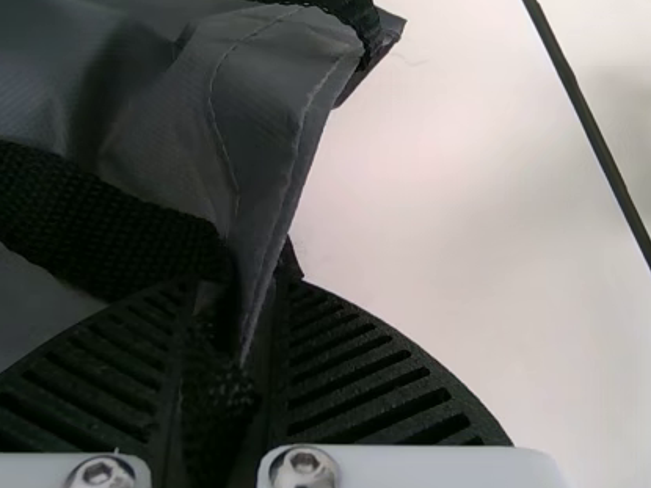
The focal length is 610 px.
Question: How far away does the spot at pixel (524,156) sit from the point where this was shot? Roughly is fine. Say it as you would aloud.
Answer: Four hundred sixty-seven millimetres.

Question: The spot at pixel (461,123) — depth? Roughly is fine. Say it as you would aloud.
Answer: Four hundred forty-six millimetres.

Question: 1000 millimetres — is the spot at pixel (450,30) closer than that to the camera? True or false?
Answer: True.

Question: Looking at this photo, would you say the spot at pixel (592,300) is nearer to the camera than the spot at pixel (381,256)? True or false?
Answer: False.

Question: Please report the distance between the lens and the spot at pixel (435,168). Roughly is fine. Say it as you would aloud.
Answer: Four hundred twenty-three millimetres.

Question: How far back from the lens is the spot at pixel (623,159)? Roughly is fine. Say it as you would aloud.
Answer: Five hundred twenty-one millimetres.

